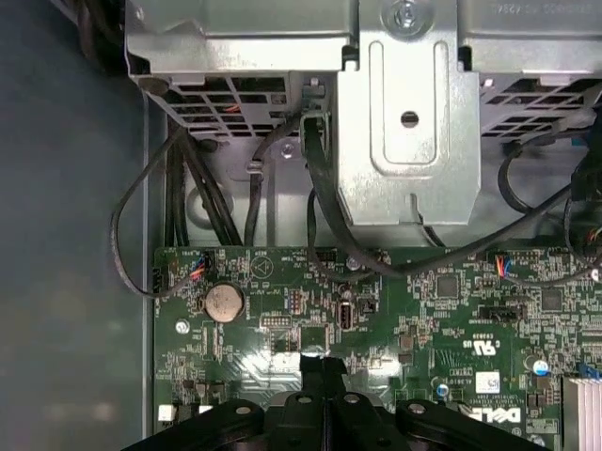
(1) If you measured from the camera, how much farther would the point at 175,261 be than the point at 392,143 in centimeters? Use a full sentence.
Solution: The point at 175,261 is farther from the camera than the point at 392,143 by 8.3 centimeters.
(2) which is nearer, the point at 277,20 or the point at 227,170
Use a full sentence.
Solution: Weighing the point at 277,20 against the point at 227,170 for camera distance, the nearer is the point at 277,20.
(3) Tell me whether the point at 17,278 is closer to the camera than the point at 209,396.
Solution: yes
